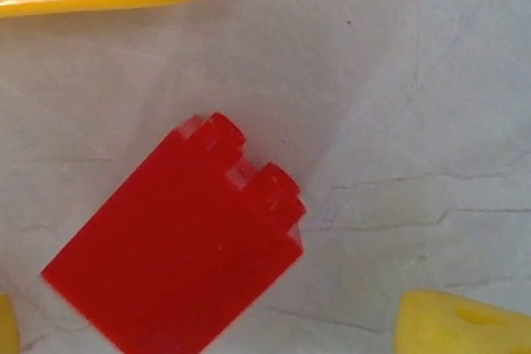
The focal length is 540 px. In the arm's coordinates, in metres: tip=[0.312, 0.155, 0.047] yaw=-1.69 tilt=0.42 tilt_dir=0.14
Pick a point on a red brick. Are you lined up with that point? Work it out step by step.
Red brick: at (174, 246)
Where the gripper would land: (206, 311)
Gap right in the image ≈ -0.006 m
Gap up in the image ≈ 0.011 m
Image right, in the arm's axes = (cos(yaw), sin(yaw)) = (cos(-1.69), sin(-1.69)) = (-0.119, -0.993)
Image up, in the arm's axes = (-sin(yaw), cos(yaw)) = (0.993, -0.119)
Move = gap right × image right + gap up × image up = -0.006 × (-0.119, -0.993) + 0.011 × (0.993, -0.119) = (0.012, 0.005) m
New position = tip + move = (0.312, 0.155) + (0.012, 0.005) = (0.324, 0.160) m
Distance to move = √(0.012² + 0.005²) = 0.013 m
Lined up (within 0.02 m)? 0.013 < 0.02, so yes
